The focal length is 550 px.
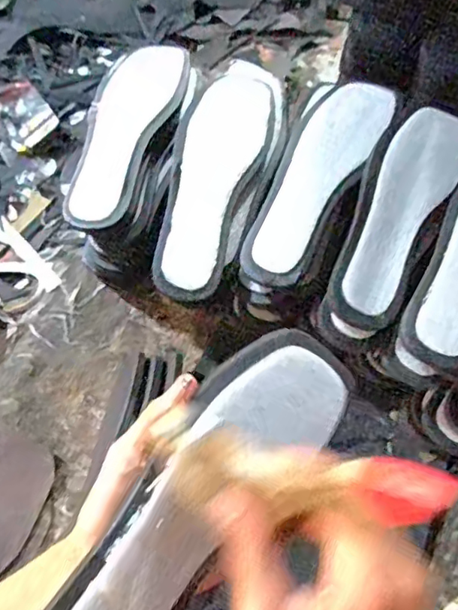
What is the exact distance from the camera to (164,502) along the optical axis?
29.8 cm

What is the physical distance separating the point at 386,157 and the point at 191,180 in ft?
0.603

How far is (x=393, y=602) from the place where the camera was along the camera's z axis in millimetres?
218

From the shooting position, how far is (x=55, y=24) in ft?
2.838

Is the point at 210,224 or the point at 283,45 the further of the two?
the point at 283,45

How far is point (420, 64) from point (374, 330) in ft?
1.204

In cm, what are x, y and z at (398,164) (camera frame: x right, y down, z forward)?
(15.7, -13.0, 52.4)

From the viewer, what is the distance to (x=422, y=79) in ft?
2.219

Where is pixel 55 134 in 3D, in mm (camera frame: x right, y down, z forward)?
(-250, -247, 796)

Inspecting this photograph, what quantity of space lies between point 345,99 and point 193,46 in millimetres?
428

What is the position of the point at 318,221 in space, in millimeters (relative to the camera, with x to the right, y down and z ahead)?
(84, -78, 523)

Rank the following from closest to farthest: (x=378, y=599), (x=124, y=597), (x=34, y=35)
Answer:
(x=378, y=599) → (x=124, y=597) → (x=34, y=35)

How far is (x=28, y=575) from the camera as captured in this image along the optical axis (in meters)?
0.309

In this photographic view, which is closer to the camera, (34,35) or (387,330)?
(387,330)

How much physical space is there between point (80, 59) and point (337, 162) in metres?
0.526

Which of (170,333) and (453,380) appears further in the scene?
(170,333)

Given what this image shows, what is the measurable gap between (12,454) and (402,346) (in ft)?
1.375

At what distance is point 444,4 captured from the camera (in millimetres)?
634

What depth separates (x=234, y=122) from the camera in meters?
0.555

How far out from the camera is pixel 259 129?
0.561 metres

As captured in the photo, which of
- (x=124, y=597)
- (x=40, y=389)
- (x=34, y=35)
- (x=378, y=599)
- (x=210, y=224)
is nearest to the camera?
(x=378, y=599)

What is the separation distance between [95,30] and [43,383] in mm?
584

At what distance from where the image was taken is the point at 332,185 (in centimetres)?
53.0
